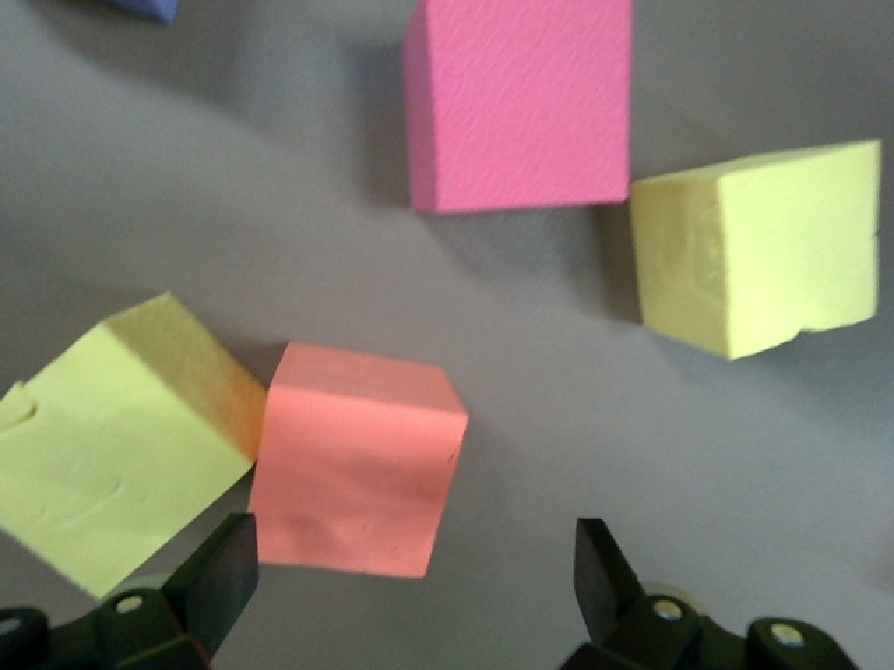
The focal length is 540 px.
Operator: To spot the matte foam yellow cube at 759,250 near the beginning of an edge-to-edge sweep of the photo, should the sweep begin at the left or right edge?
Robot: right
Operator: If we keep only the pixel columns to the right of the matte foam yellow cube at 759,250's center, is the pink block at 361,440's center kept?
Robot: no
Operator: If you tore the picture into two strips with a vertical tear separating the yellow block at 134,429 from the pink block at 361,440, which strip would the pink block at 361,440 be on, the right or left strip?
Robot: right
Operator: If you convert top-origin pixel y to y-up coordinates using y' = height - y, which has the larger y', the pink block at 361,440 or the matte foam yellow cube at 759,250?
Robot: the matte foam yellow cube
